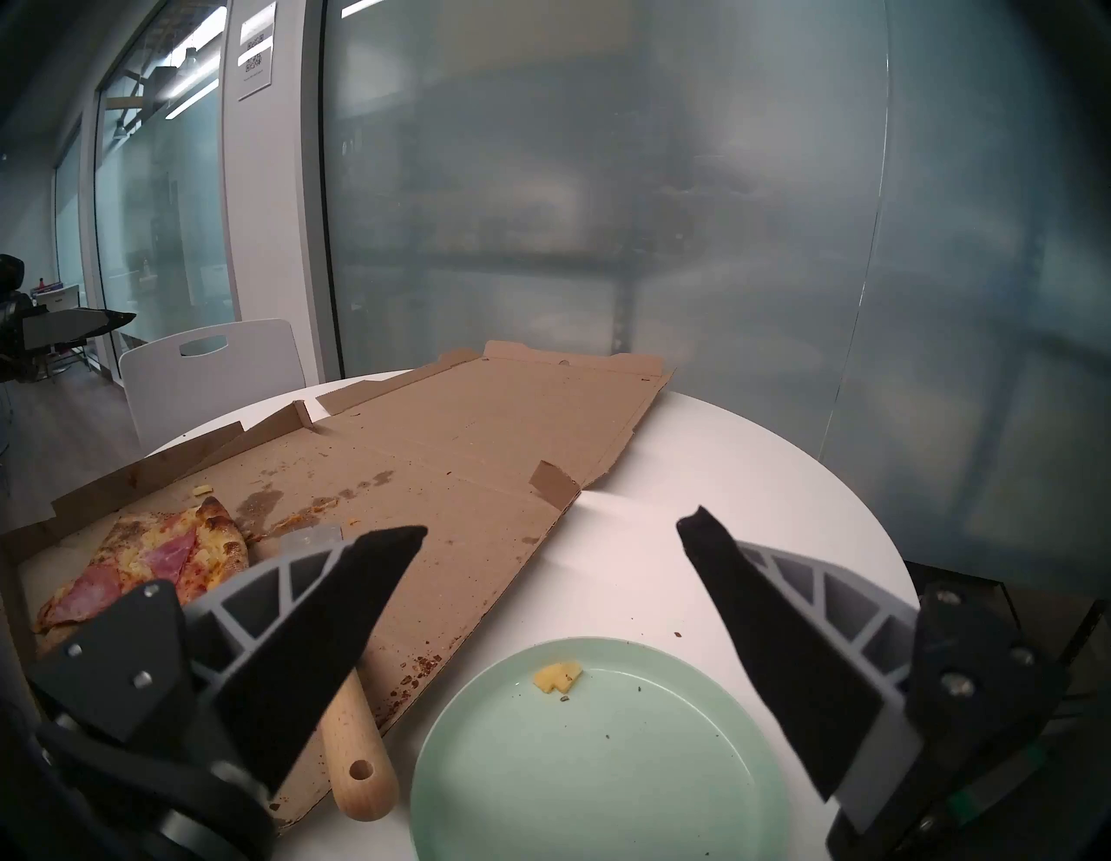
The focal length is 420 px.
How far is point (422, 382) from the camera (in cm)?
77.6
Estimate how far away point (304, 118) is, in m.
1.002
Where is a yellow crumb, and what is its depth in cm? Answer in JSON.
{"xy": [557, 675], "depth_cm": 25.0}
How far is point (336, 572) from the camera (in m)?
0.077
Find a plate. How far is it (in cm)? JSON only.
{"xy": [602, 770], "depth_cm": 20.1}
